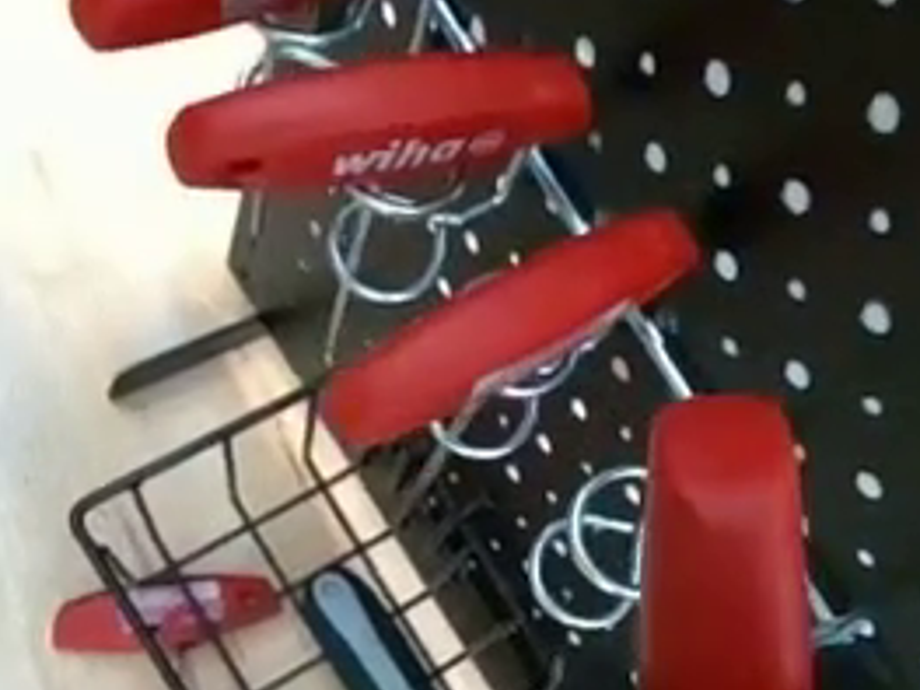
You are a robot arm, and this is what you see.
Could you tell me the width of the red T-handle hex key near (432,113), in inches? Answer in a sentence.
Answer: The estimated width of the red T-handle hex key near (432,113) is 0.8 inches.
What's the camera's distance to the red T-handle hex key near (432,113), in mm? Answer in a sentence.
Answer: The red T-handle hex key near (432,113) lies at roughly 194 millimetres from the camera.
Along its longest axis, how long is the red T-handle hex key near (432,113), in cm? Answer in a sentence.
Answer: Lengthwise, the red T-handle hex key near (432,113) comes in at around 7.5 centimetres.
